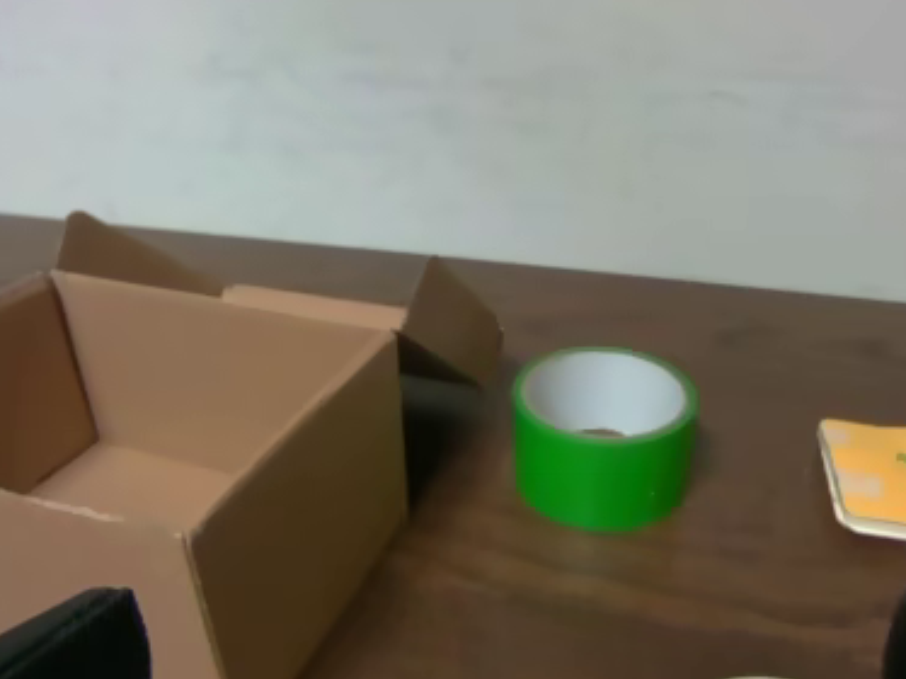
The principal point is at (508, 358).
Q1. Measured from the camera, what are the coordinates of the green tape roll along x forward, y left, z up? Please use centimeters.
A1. (42.0, -5.1, -2.3)

